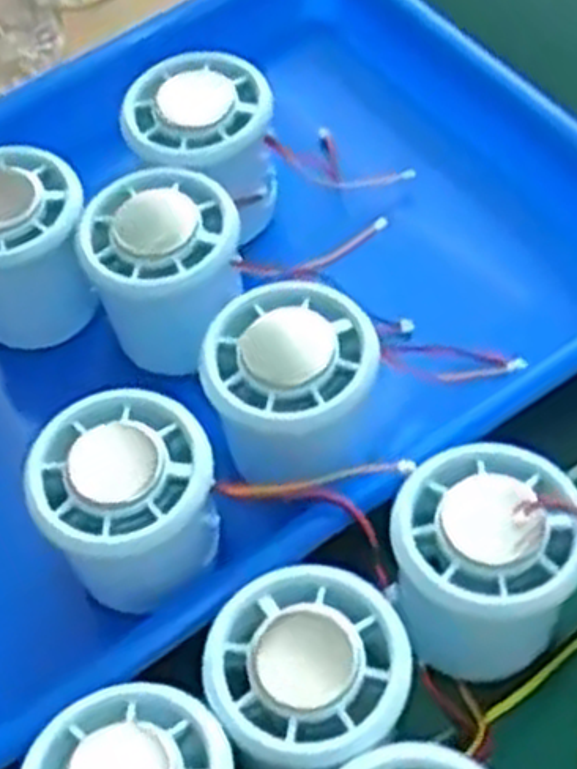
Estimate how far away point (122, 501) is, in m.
0.345
